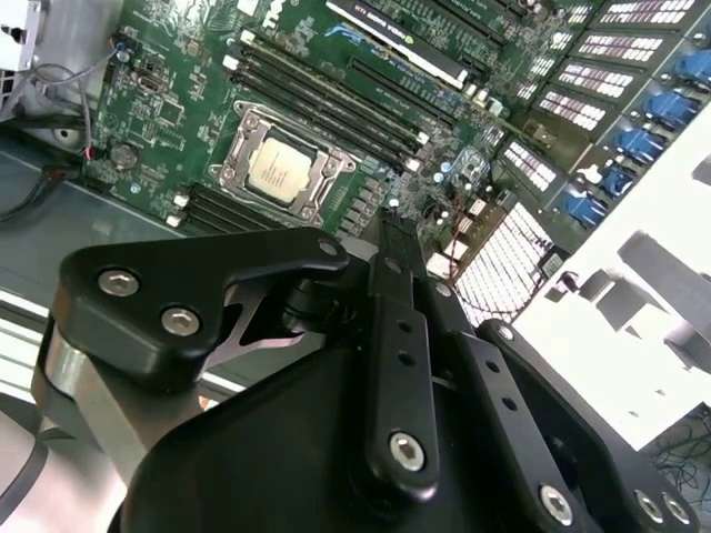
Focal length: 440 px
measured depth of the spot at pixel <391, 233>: 14 cm
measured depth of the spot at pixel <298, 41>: 31 cm
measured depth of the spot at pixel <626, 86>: 23 cm
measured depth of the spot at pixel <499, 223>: 33 cm
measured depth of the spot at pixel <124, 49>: 31 cm
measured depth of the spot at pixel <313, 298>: 11 cm
